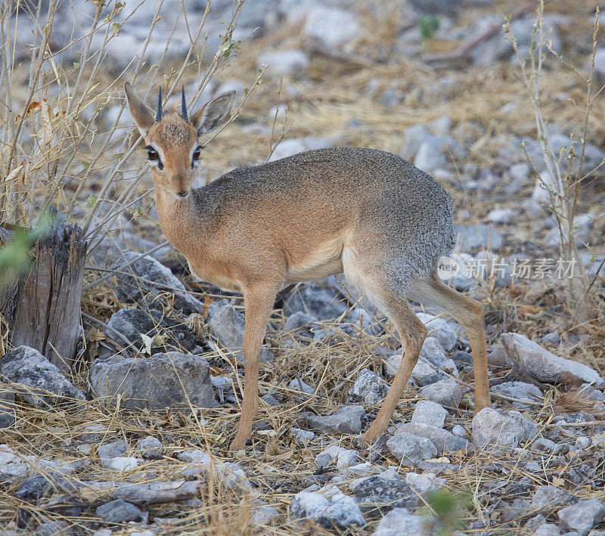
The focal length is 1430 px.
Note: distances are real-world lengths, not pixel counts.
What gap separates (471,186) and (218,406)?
8.54 metres

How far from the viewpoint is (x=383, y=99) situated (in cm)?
2191

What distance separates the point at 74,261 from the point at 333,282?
4.45 m

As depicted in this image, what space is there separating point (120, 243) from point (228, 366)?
2453 mm

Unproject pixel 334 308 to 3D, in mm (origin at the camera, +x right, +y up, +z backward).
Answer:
(284, -360, -12602)

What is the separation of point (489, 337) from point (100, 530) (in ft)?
19.6

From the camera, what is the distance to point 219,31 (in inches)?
1049

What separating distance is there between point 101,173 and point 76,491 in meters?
11.5

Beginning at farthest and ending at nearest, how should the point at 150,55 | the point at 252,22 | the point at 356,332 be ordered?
the point at 252,22 → the point at 150,55 → the point at 356,332

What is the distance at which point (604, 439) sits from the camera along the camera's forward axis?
840cm

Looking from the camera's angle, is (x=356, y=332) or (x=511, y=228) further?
(x=511, y=228)

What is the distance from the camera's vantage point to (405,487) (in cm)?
724

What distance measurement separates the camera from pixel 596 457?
8023 mm

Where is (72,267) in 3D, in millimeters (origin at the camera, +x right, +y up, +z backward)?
(-1469, 5, -9109)

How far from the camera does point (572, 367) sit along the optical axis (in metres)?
10.2

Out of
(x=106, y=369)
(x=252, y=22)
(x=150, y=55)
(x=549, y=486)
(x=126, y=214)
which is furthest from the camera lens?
(x=252, y=22)

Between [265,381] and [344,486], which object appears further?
[265,381]

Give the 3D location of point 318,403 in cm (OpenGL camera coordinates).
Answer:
(11, -92, -971)

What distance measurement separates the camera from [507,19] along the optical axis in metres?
11.2

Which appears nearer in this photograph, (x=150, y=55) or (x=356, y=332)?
(x=356, y=332)

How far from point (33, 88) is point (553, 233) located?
7077 mm

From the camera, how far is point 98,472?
746cm

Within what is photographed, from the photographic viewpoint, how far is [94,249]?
10.8m
